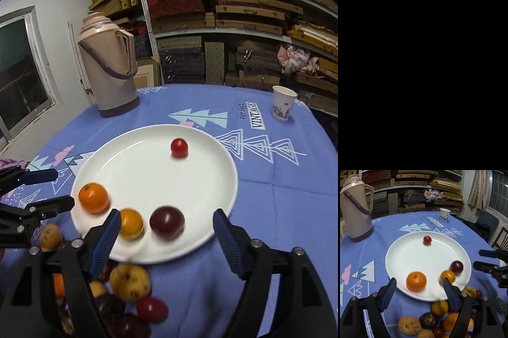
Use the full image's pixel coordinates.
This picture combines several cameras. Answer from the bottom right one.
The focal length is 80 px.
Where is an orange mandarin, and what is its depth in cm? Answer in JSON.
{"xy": [416, 283], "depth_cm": 15.7}
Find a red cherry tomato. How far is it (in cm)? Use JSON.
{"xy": [427, 240], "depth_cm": 28.2}
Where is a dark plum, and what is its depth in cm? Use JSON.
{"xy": [456, 267], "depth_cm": 19.3}
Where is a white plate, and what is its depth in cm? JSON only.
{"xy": [414, 252], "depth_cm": 26.6}
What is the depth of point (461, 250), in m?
0.254
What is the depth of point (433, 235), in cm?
30.7
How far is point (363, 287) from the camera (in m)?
0.178
